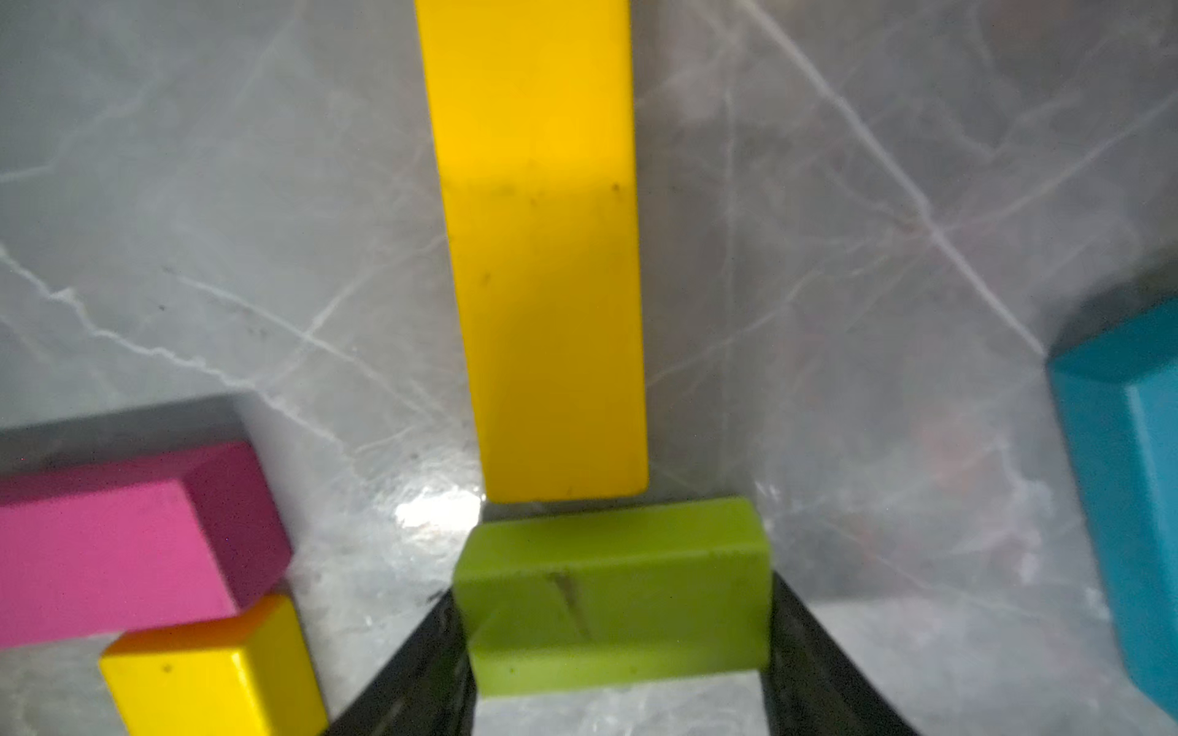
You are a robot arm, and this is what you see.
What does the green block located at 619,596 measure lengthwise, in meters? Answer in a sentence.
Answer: A ruler laid along the green block located at 619,596 would read about 0.058 m.
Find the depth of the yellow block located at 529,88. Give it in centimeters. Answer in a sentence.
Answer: Measured from the camera, the yellow block located at 529,88 is 5.8 cm away.
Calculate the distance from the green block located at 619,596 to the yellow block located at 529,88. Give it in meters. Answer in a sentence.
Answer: The distance separating the green block located at 619,596 and the yellow block located at 529,88 is roughly 0.080 m.
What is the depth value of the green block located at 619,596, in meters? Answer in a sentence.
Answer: The distance from the camera to the green block located at 619,596 is 0.076 m.
